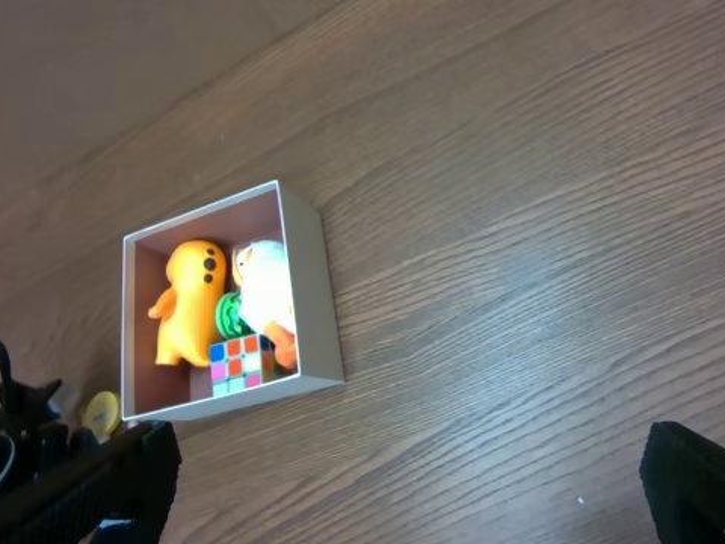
How far is the fingertip position from the coloured puzzle cube @ (243, 355)?
407 millimeters
